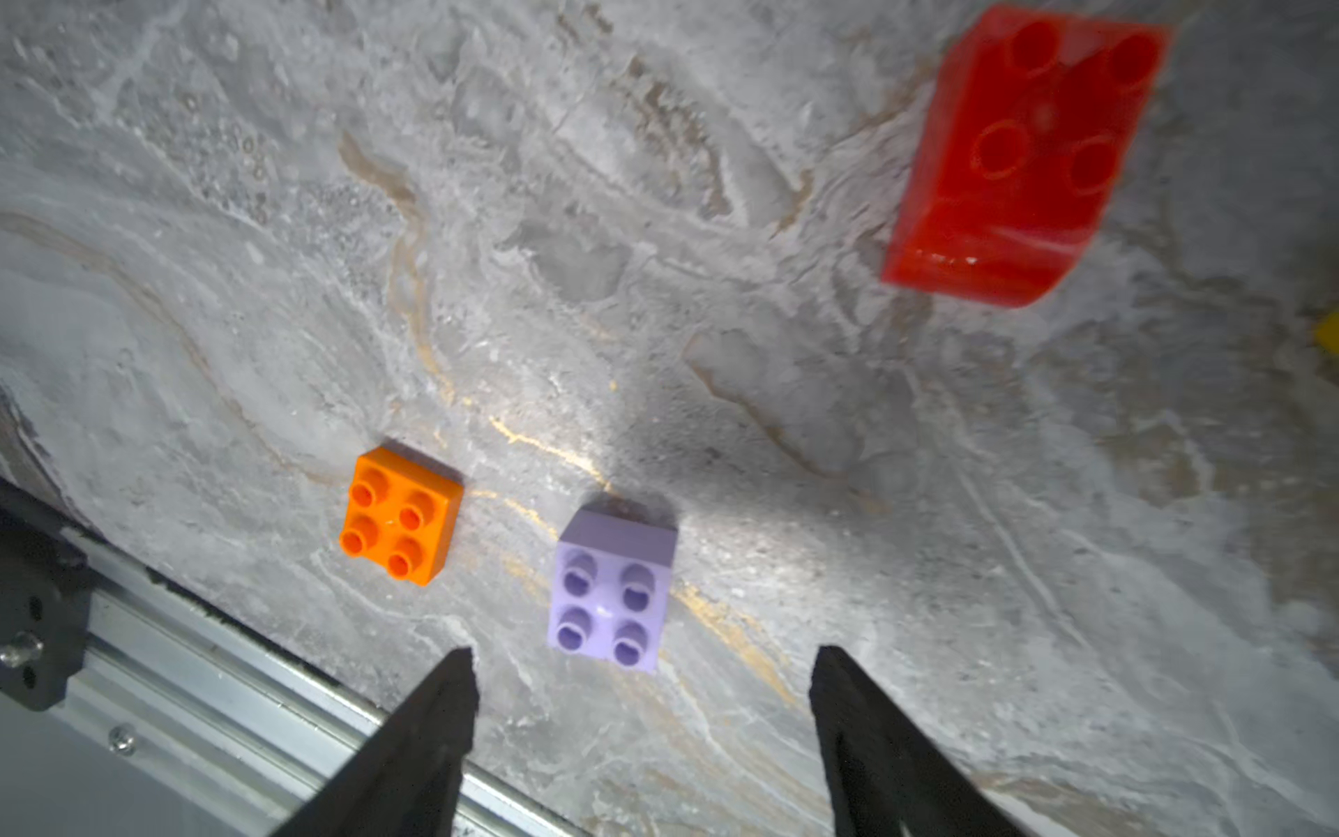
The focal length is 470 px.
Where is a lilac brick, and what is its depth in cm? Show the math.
Pixel: (616, 556)
Edges: (554, 579), (667, 600)
Size in pixels = sqrt((667 - 554)^2 + (600 - 579)^2) = 115 px
True size: about 3.1 cm
Distance = focal length * true size / size in pixels = 470 * 3.1 / 115 = 12.7 cm
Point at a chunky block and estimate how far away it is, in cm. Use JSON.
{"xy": [402, 513], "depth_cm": 14.2}
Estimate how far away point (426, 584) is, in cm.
14.9
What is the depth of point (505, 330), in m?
0.137
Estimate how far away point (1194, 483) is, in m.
0.117
